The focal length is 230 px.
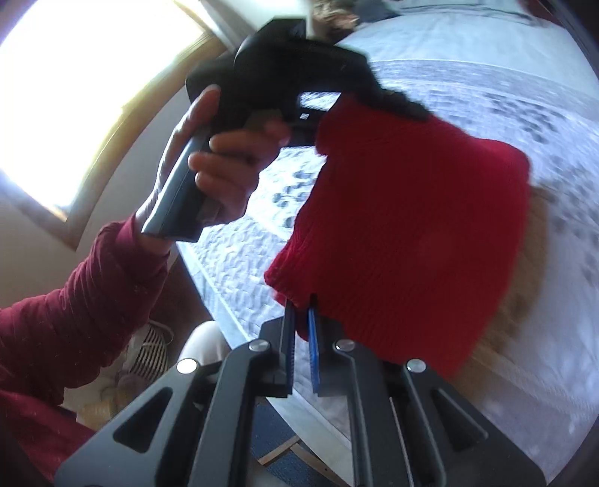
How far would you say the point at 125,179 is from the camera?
102.9 cm

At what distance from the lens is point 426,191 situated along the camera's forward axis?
5.52 inches

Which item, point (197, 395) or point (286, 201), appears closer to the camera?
point (197, 395)

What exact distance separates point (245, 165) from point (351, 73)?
3.81 inches

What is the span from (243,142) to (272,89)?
0.138ft

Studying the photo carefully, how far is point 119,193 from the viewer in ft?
3.395

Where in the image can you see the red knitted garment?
[412,232]

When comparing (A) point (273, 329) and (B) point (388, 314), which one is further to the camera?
(B) point (388, 314)

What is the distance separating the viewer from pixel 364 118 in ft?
0.490

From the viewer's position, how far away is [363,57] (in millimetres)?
109

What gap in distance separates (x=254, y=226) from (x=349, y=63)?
1.098 ft

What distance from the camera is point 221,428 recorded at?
0.042m

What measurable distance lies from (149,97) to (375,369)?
58.95 inches

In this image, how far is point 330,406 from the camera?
0.691 ft

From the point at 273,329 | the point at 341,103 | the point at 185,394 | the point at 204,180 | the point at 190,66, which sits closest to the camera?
the point at 185,394

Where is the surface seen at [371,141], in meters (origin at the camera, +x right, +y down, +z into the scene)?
(0.050, -0.073, 0.145)

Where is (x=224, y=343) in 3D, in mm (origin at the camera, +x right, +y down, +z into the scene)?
(-135, 171, 364)

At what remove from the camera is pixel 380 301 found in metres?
0.142
